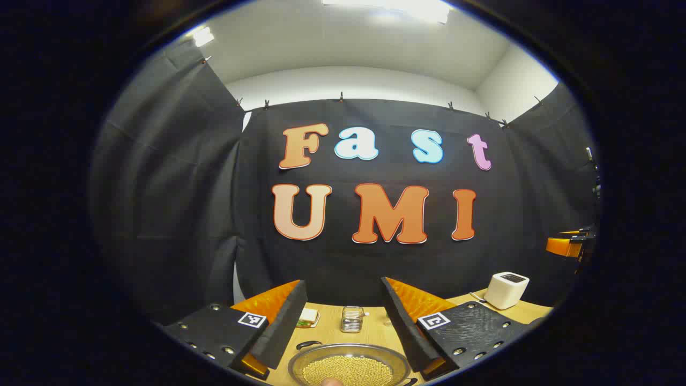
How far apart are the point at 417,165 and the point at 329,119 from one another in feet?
1.885

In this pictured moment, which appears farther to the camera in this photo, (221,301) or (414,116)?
(414,116)

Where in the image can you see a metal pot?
[348, 368]

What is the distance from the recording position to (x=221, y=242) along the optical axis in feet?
2.292

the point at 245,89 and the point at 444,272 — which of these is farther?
the point at 245,89

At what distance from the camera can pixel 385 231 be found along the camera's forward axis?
771 millimetres

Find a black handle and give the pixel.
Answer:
[308,343]

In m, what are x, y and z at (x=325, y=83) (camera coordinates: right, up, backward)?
(-0.124, 0.925, -0.977)

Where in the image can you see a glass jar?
[352,319]

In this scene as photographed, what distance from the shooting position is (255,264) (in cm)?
81.6

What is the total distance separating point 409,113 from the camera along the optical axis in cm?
84.4

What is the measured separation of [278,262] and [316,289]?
265 mm

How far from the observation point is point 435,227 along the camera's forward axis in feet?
2.383

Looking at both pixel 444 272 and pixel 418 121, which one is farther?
pixel 418 121

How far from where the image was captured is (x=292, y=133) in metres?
0.916

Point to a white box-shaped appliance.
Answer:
[506,290]

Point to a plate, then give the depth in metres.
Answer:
(308, 317), 0.485 metres

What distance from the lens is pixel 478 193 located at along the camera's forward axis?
700 mm

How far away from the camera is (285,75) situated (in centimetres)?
100.8

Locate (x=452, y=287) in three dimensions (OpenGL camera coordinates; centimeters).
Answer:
(59.8, -56.0, -65.9)

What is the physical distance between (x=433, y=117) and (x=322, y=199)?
842 millimetres

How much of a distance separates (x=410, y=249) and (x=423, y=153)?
1.808 ft
